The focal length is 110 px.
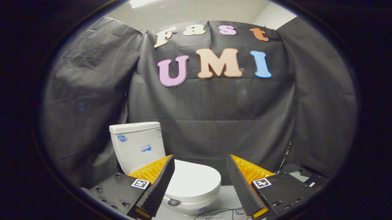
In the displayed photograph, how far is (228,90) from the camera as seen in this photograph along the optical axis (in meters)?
0.775

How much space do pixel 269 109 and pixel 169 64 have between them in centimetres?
96.8

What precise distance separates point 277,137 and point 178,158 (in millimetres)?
896

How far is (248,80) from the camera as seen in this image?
2.445 ft

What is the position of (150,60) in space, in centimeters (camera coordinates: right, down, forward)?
(-46.2, -58.4, 91.1)

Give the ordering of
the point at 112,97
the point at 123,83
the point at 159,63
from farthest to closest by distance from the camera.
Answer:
1. the point at 159,63
2. the point at 123,83
3. the point at 112,97

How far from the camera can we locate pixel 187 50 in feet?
2.665

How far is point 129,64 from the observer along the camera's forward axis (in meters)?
0.803

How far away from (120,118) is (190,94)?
664 millimetres

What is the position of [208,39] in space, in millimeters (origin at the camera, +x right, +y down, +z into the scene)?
(96, -754, 777)

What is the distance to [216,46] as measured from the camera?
2.531ft

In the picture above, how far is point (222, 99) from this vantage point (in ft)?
2.587

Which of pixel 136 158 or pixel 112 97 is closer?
pixel 136 158

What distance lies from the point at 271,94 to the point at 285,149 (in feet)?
2.062

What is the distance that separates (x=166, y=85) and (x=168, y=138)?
520 mm

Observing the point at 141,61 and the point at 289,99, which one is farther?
the point at 141,61

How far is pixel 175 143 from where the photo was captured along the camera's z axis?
0.841 metres

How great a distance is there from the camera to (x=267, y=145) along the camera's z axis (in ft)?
2.297

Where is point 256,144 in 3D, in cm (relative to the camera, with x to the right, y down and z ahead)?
(48.6, 32.0, 72.6)

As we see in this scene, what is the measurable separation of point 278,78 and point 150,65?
1.197 m

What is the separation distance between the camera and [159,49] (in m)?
0.886

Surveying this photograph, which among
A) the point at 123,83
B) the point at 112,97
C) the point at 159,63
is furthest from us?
the point at 159,63

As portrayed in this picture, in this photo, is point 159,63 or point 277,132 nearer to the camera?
point 277,132
